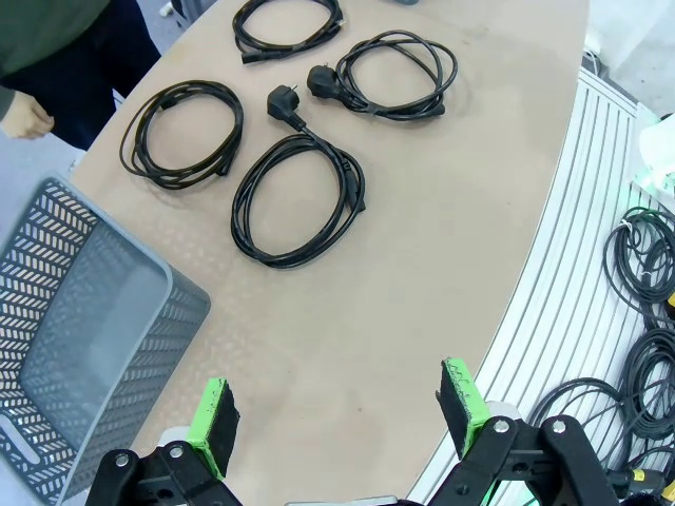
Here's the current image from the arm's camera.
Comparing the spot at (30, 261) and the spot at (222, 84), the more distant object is the spot at (222, 84).
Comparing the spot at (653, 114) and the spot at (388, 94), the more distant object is the spot at (653, 114).
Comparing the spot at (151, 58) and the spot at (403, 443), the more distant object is the spot at (151, 58).
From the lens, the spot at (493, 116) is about 0.465 metres away.
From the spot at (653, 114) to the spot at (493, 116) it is 0.559 metres.
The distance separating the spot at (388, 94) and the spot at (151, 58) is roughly 0.708 metres.
